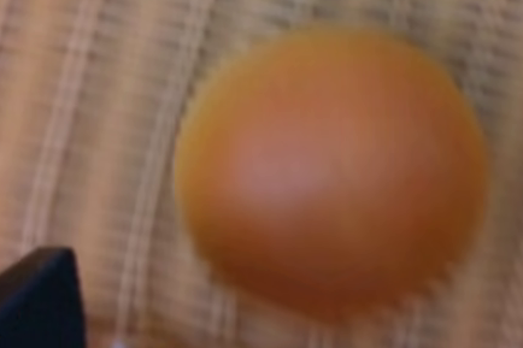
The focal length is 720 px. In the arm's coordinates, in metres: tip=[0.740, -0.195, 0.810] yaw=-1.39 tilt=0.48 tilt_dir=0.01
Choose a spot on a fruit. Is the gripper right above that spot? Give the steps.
Fruit: pixel (329, 166)
Spot straight below the gripper: (320, 230)
Gap right in the image: about -0.002 m
Gap up in the image: about 0.019 m
Image right, in the arm's axes = (cos(yaw), sin(yaw)) = (cos(-1.39), sin(-1.39)) = (0.180, -0.984)
Image up, in the arm's axes = (-sin(yaw), cos(yaw)) = (0.984, 0.180)
Move = gap right * image right + gap up * image up = -0.002 * (0.180, -0.984) + 0.019 * (0.984, 0.180) = (0.018, 0.005) m
Target = tip + move = (0.740, -0.195) + (0.018, 0.005) = (0.758, -0.190) m
Distance to move = sqrt(0.018^2 + 0.005^2) = 0.019 m
Lined up (within 0.02 m)? 0.019 < 0.02, so yes
